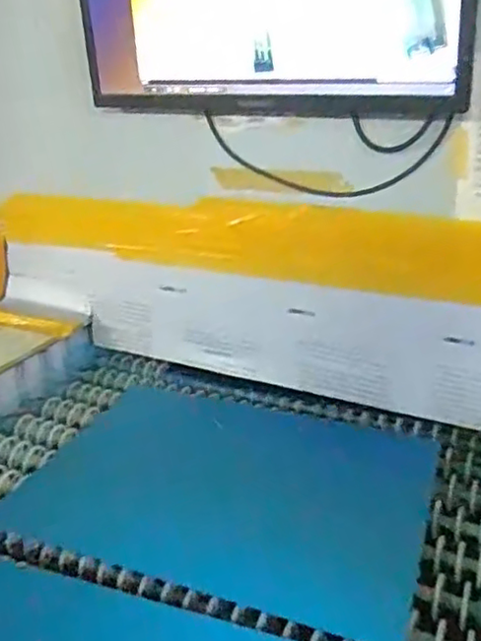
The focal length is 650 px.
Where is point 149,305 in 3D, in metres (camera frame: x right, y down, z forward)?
(-0.150, -0.025, 1.068)

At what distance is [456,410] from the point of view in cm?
89.9

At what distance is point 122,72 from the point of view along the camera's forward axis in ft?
2.931

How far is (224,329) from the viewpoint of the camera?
102.2 centimetres

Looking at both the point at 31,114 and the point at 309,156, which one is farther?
the point at 31,114

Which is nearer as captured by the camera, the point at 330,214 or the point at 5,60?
the point at 330,214

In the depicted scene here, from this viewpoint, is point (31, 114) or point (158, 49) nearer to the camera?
point (158, 49)

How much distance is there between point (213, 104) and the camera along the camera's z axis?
0.849m

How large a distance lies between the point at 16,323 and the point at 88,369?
151 millimetres

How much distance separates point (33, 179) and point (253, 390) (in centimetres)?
76.2

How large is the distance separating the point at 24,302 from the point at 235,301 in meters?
0.409

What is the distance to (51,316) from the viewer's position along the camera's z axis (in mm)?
1126

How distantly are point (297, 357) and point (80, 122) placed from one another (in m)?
0.744

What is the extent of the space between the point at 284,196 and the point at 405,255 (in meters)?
0.182

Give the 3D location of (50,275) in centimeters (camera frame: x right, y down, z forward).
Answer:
(-33.3, -8.0, 112.7)

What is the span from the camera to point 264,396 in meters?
0.995

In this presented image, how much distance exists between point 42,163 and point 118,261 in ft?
1.590

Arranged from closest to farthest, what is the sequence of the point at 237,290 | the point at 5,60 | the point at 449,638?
the point at 449,638 < the point at 237,290 < the point at 5,60

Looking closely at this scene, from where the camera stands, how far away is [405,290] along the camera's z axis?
0.876m

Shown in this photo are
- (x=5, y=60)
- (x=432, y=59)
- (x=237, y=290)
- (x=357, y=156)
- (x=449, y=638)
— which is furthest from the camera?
(x=5, y=60)

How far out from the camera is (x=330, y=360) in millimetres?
952

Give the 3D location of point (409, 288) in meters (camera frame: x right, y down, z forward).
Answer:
(0.225, -0.043, 0.874)

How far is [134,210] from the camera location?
1017 mm
